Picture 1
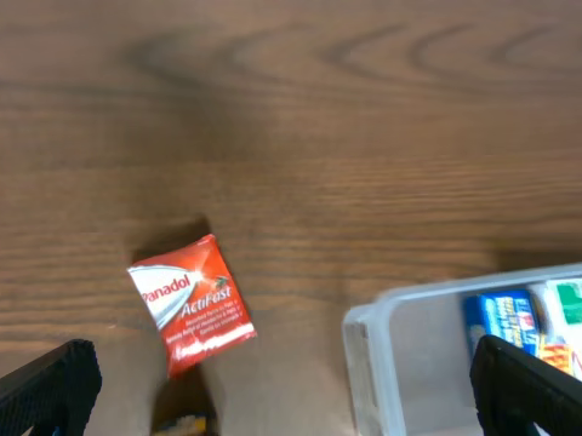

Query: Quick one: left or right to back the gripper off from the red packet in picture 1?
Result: Right
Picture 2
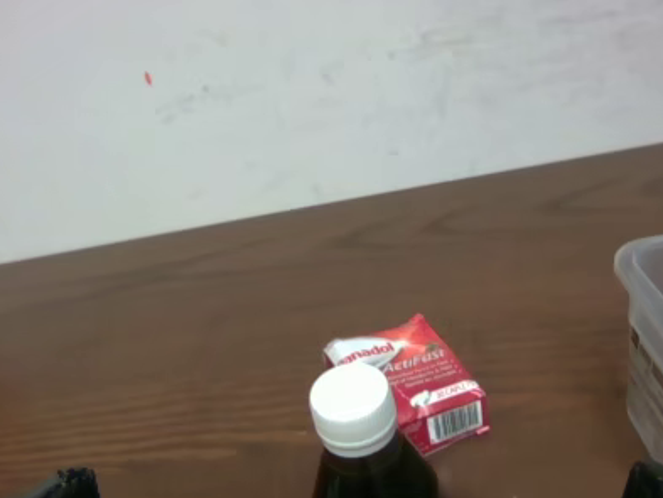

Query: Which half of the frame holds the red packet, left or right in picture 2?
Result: Right
